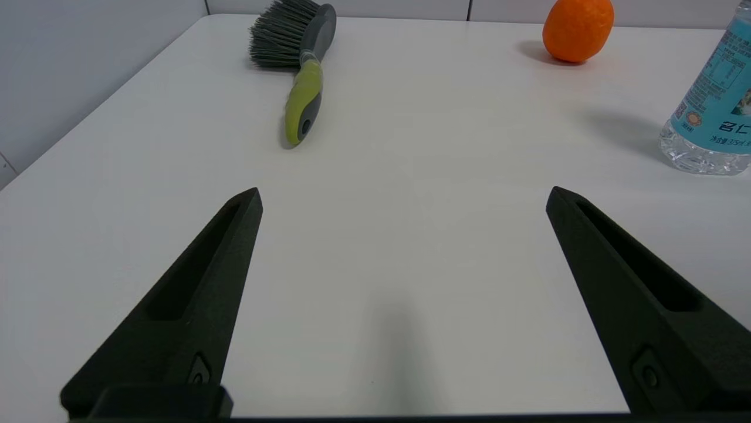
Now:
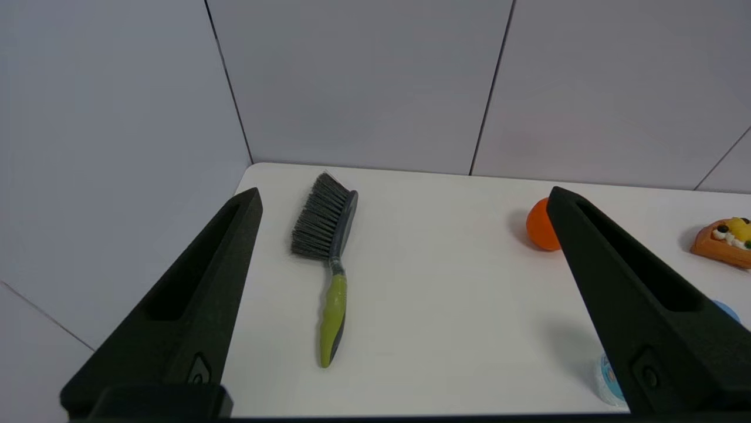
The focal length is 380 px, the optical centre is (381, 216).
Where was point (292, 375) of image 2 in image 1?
[244, 156]
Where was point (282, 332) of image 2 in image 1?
[233, 123]
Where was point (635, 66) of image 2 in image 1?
out of view
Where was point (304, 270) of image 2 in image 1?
[269, 80]
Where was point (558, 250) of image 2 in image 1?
[583, 65]
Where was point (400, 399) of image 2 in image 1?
[399, 172]
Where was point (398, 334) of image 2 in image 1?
[391, 122]
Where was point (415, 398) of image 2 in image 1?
[420, 171]
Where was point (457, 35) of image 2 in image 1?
out of view
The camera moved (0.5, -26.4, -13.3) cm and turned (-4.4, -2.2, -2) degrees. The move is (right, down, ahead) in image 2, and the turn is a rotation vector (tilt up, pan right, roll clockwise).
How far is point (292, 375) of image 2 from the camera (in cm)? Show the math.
Same point in image 1: (244, 156)
Lens distortion: small
Corrected for the turn = (244, 156) rotated by (4.4, 2.2, 2) degrees = (261, 122)
Parallax in y = 122 − 375 = -253 px
Pixels from centre = 122 − 216 = -94 px
Depth = (focal length × move down − pixels from centre × move ahead) ÷ parallax = (380 × (-26.4) − (-94) × (-13.3)) ÷ (-253) = (-10032 − 1250.2) ÷ (-253) = -11282.2 ÷ (-253) = 44.6 cm
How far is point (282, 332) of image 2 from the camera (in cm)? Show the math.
Same point in image 1: (233, 123)
Lens distortion: small
Corrected for the turn = (233, 123) rotated by (4.4, 2.2, 2) degrees = (250, 88)
Parallax in y = 88 − 332 = -244 px
Pixels from centre = 88 − 216 = -128 px
Depth = (focal length × move down − pixels from centre × move ahead) ÷ parallax = (380 × (-26.4) − (-128) × (-13.3)) ÷ (-244) = (-10032 − 1702.4) ÷ (-244) = -11734.4 ÷ (-244) = 48.1 cm
